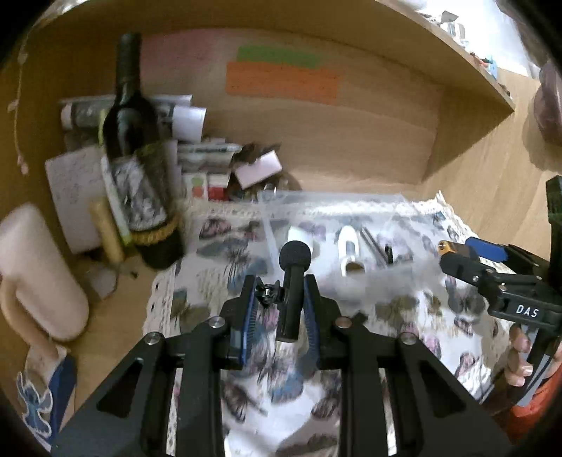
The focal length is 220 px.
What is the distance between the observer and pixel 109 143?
0.15 m

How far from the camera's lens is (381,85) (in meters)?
0.34

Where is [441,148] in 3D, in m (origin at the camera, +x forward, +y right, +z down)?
(0.423, 0.419, -0.206)

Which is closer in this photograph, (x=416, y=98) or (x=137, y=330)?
(x=137, y=330)

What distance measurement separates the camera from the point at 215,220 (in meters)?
0.32

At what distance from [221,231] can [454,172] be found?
541 millimetres

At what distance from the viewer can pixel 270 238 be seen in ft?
0.72

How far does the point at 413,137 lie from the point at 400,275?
0.36 metres

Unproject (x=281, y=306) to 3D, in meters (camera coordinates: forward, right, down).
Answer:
(0.112, 0.000, 0.043)

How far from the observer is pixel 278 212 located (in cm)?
34.0

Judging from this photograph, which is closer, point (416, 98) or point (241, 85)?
point (241, 85)

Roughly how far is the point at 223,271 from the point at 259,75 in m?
0.32

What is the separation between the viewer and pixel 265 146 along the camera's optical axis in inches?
13.75

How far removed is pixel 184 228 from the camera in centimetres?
30.6

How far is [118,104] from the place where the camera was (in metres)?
0.14

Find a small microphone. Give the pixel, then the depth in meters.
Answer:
[293,277], 0.119 meters

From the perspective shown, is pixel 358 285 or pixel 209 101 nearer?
pixel 358 285

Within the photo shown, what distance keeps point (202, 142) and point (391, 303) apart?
352 mm
